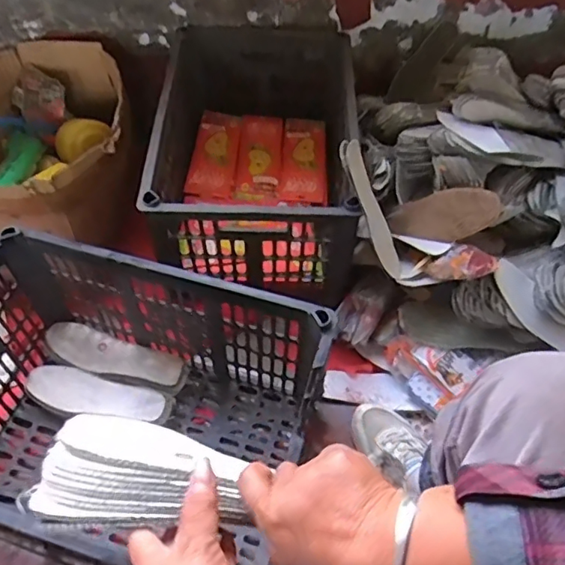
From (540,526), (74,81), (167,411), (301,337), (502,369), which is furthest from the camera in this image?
(74,81)

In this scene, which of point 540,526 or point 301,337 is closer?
point 540,526

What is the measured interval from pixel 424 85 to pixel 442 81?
4.1 cm

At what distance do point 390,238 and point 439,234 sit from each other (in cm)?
8.3

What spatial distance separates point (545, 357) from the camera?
1.482 feet

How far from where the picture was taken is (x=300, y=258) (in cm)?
94.0

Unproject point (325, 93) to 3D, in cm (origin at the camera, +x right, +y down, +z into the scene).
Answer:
(9.5, -41.8, 119.7)

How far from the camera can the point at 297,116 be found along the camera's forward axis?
1.242 meters

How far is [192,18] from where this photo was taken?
43.19 inches

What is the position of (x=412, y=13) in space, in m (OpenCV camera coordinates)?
(0.285, -0.591, 1.191)

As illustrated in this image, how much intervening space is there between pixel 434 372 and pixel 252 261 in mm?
349

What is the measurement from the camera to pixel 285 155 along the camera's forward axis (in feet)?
3.842

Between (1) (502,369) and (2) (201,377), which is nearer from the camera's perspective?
(1) (502,369)

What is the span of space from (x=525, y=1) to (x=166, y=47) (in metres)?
0.811

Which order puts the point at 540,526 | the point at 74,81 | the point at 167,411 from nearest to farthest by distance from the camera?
the point at 540,526 < the point at 167,411 < the point at 74,81

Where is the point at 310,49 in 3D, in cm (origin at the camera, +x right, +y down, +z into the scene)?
(5.9, -49.2, 114.7)

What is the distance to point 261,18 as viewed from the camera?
111.9cm

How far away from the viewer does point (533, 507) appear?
306 millimetres

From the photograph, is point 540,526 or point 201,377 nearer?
point 540,526

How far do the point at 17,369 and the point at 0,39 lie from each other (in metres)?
0.653

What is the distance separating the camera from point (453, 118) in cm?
91.9

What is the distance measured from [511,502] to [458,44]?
117.6 cm

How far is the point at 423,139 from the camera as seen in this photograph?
36.32 inches
